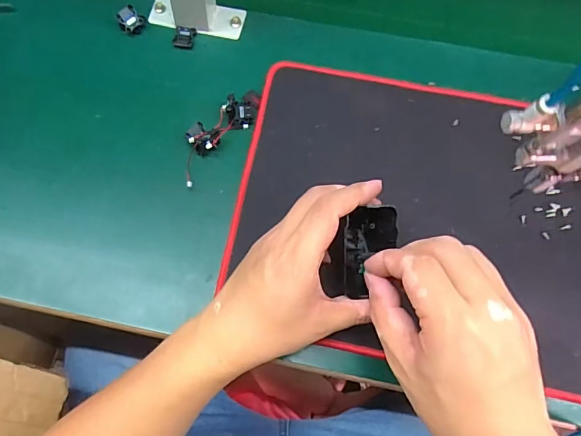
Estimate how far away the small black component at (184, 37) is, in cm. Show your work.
Endpoints: (187, 27), (181, 49)
Real size: about 2.3 cm
Size in the image = sqrt((187 - 181)^2 + (49 - 27)^2) = 23 px
Focal length: about 430 px
Distance = focal length * real size / size in the image = 430 * 2.3 / 23 = 43.0 cm
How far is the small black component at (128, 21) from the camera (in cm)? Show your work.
Endpoints: (118, 10), (140, 32)
Real size: about 3.2 cm
Size in the image = sqrt((140 - 118)^2 + (32 - 10)^2) = 31 px
Distance = focal length * real size / size in the image = 430 * 3.2 / 31 = 44.4 cm
